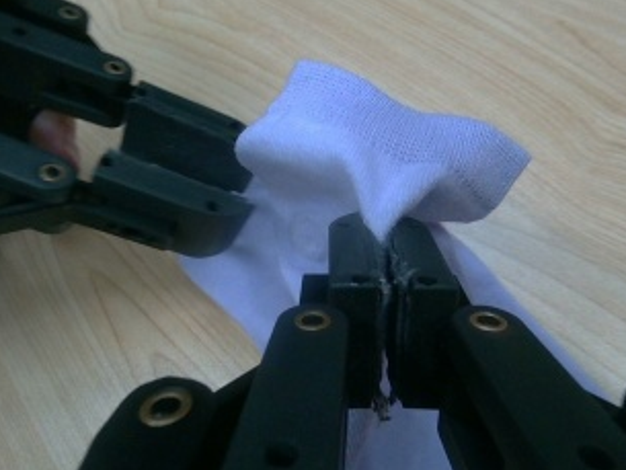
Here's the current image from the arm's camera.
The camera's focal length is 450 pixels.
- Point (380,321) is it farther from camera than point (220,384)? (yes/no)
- no
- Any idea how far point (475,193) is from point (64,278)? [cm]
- About 16.8 centimetres.
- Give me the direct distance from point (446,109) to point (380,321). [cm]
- I'd say 13.8 centimetres.
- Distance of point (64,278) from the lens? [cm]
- Depth: 18.8 centimetres.
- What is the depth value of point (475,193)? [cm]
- 9.6 centimetres from the camera.
